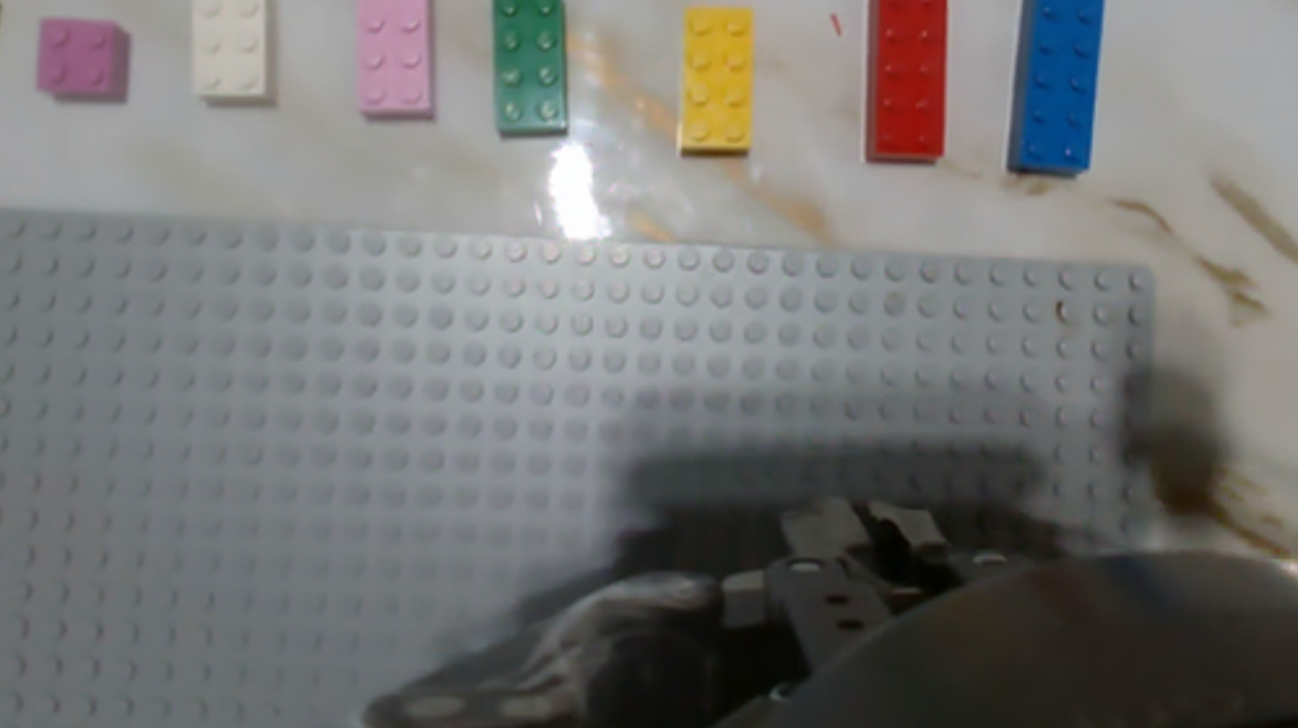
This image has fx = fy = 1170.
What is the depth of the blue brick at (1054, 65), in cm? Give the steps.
Real span: about 1.8 cm
Opposite edges: (1019, 62), (1096, 69)
Apparent span = sqrt((1096 - 1019)^2 + (69 - 62)^2) = 77 px
Distance = focal length * real span / apparent span = 1170 * 1.8 / 77 = 27.4 cm
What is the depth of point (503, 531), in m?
0.27
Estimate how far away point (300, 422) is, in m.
0.27
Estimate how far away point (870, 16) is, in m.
0.28
